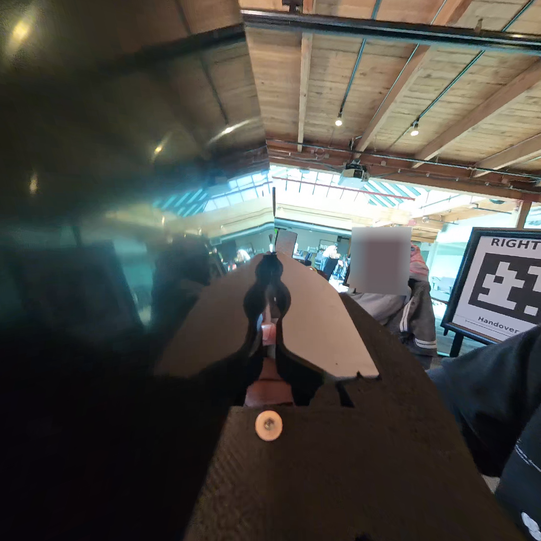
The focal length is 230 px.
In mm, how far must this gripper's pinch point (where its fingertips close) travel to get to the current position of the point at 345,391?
95

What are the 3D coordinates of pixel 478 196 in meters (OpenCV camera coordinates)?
(4.207, -1.499, 4.583)

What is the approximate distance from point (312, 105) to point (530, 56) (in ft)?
8.289

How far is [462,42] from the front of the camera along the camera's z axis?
6.338 feet

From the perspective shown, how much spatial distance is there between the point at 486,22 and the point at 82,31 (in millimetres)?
3715

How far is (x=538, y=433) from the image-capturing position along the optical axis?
9.92 inches

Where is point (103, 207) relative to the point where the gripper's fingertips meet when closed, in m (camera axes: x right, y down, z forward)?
(-0.042, -0.007, -0.087)

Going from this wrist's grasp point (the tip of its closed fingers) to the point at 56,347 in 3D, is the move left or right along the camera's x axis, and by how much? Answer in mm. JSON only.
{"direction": "left", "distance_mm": 51}

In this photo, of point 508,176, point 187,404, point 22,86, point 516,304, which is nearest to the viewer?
point 22,86

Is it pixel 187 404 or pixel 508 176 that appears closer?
pixel 187 404

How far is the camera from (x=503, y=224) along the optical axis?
498.6 cm

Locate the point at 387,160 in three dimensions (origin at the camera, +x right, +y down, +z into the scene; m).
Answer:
(2.413, -2.284, 4.700)

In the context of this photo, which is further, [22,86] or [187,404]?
[187,404]

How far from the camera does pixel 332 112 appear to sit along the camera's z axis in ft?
12.574

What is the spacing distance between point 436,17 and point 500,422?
3386 millimetres

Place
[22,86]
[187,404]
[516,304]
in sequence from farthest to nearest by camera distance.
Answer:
[516,304] > [187,404] > [22,86]

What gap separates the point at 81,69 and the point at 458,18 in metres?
3.249

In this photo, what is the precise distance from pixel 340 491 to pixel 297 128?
5.312 m

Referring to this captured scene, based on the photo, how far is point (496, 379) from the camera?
30.6 centimetres

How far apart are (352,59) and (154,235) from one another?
3899 mm

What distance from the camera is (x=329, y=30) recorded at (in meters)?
2.046

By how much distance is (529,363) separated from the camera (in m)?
0.291

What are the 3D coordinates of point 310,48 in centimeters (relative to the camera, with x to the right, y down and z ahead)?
(44.6, -247.7, 253.7)

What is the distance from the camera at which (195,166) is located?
0.085m

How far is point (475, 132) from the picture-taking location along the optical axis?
11.961ft

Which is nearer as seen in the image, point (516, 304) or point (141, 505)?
point (141, 505)

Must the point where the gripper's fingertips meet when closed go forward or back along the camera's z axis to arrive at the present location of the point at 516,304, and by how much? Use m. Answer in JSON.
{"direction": "forward", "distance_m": 0.418}
